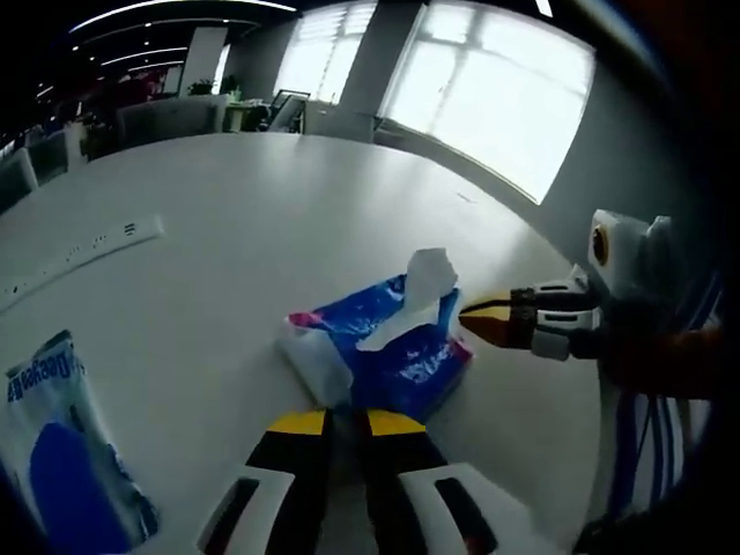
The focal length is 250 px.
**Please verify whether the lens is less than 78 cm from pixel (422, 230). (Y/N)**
Y.

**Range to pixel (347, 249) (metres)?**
Approximately 0.275 m.

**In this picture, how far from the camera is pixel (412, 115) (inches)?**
Approximately 74.8 in.

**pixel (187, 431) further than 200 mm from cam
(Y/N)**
N.

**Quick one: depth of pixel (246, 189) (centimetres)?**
Approximately 32.5 cm.

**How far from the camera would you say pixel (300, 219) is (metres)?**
Approximately 0.295 m.

